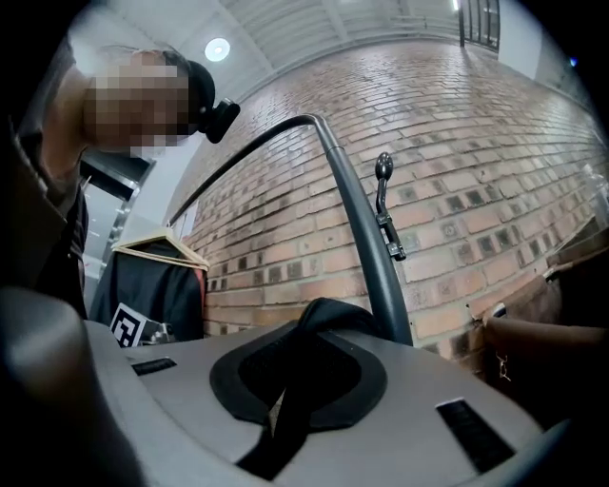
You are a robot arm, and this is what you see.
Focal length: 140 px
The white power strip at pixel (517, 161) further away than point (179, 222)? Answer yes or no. The camera can't see the white power strip from here.
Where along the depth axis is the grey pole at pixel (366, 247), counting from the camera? Measured from the camera, the grey pole at pixel (366, 247) is 115 mm away.
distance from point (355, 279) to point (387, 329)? As the crow flies, point (355, 279) to point (387, 329) is 235 mm.
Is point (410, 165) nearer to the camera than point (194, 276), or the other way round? Of the two, point (194, 276) and point (410, 165), the one nearest the camera is point (410, 165).
